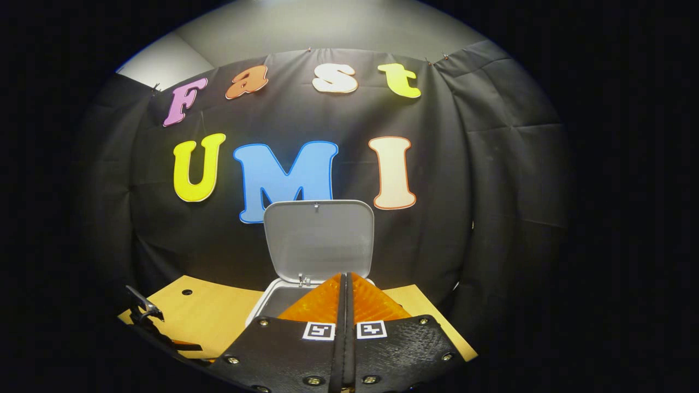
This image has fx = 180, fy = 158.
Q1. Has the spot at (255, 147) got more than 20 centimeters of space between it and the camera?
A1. yes

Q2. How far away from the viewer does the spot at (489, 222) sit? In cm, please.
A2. I'd say 55.3 centimeters.

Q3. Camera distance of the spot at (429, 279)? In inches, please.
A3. Approximately 26.5 inches.

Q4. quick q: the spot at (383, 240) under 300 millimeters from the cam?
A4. no

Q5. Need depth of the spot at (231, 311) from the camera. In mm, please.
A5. About 377 millimeters from the camera.

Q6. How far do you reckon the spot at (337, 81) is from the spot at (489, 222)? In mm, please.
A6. approx 931 millimeters

